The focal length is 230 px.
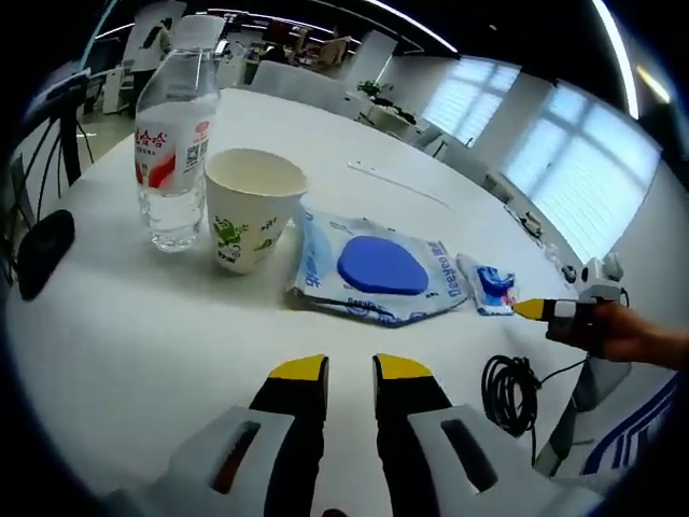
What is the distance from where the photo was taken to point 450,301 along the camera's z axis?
24.4 centimetres

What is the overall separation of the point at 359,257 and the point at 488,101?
3784 millimetres

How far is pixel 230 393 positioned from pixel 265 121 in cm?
55.0

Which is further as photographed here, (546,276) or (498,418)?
(546,276)

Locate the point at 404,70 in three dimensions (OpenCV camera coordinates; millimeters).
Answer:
(1385, -4856, 4352)

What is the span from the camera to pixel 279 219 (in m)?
0.141

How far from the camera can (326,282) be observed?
185 mm

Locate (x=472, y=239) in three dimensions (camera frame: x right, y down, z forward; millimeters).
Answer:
(264, -37, 448)

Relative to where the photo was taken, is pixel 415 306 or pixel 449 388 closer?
pixel 449 388

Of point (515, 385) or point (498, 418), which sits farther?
point (515, 385)

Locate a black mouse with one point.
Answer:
[43,250]

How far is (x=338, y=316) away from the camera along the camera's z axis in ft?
0.594

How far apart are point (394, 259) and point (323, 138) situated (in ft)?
1.311

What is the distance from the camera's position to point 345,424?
0.119 metres

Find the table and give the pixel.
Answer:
(140,334)

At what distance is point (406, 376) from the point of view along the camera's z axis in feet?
0.271

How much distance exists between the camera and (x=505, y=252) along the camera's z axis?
52.1 cm

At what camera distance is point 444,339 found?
20.9 centimetres

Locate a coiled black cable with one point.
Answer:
(515, 393)

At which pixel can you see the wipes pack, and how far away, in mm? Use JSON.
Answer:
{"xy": [377, 271], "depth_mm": 222}

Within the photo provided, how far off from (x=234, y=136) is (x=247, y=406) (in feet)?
1.347
